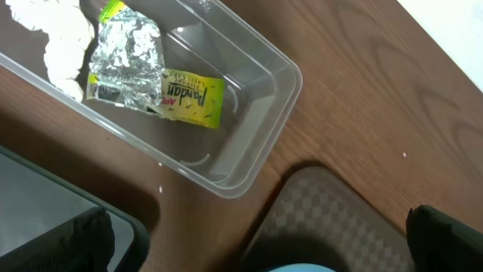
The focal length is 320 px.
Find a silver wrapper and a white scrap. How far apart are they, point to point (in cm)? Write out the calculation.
Silver wrapper: at (128, 57), depth: about 29.0 cm
White scrap: at (44, 10), depth: about 26.2 cm
Difference in the image plane: about 6.8 cm
Depth difference = 29.0 - 26.2 = 2.8 cm
Distance = sqrt(difference in the image plane^2 + depth difference^2) = sqrt(6.8^2 + 2.8^2) = 7.4 cm
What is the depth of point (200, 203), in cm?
32.9
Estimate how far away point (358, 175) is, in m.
0.422
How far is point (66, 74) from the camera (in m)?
0.278
